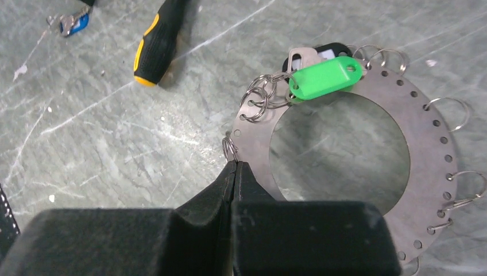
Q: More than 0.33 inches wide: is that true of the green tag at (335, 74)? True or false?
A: True.
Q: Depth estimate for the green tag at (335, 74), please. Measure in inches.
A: 6.0 inches.
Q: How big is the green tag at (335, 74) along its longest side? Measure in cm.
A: 4.6 centimetres.
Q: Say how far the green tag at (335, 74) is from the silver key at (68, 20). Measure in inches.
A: 12.6 inches.
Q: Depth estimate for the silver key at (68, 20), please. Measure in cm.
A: 29.6 centimetres.
